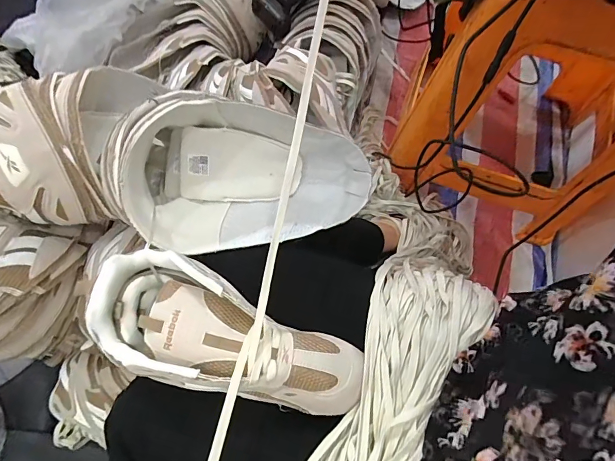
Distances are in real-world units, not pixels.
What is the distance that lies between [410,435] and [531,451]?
133mm

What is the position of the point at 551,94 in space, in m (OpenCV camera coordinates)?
(0.522, -0.290, 0.833)

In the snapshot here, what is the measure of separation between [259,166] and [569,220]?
0.597 meters

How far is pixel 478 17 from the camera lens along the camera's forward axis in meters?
0.454

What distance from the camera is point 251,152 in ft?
1.519

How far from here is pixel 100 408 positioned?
552 millimetres

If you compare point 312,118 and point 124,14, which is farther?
point 124,14

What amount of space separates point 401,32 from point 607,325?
34.17 inches

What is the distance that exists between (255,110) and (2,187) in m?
0.272

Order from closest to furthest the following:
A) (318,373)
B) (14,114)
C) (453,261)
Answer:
(318,373) → (14,114) → (453,261)

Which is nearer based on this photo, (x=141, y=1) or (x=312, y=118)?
(x=312, y=118)

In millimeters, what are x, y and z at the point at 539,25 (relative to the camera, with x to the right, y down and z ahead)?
(249, -221, 420)

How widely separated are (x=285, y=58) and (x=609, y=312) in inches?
23.87

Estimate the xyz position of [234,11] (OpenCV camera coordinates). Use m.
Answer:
(-0.144, -0.434, 0.770)

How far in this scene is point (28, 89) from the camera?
43.0 centimetres

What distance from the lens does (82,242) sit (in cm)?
53.3

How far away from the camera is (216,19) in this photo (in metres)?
0.763

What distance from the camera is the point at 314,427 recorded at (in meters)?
0.385

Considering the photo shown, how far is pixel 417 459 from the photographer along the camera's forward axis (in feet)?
1.135

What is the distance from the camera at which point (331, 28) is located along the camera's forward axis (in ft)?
2.345

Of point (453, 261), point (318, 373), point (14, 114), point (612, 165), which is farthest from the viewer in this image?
point (453, 261)

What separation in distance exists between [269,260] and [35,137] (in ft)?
0.916

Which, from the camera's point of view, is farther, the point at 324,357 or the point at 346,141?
the point at 346,141
